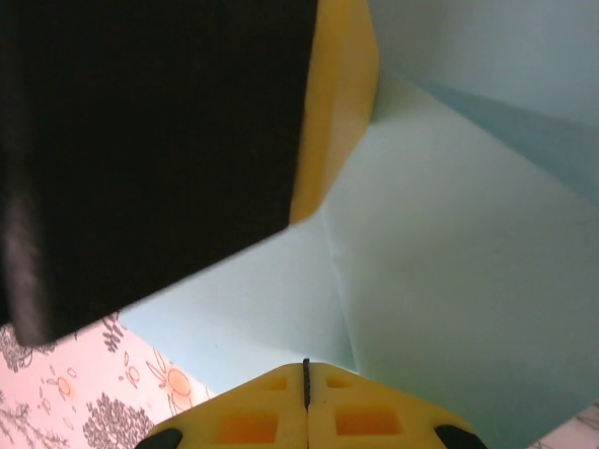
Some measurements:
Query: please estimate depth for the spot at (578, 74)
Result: 6.6 cm.
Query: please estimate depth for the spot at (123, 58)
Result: 3.5 cm.
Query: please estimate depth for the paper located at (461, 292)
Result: 7.6 cm.
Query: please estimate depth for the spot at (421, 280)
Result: 7.9 cm.
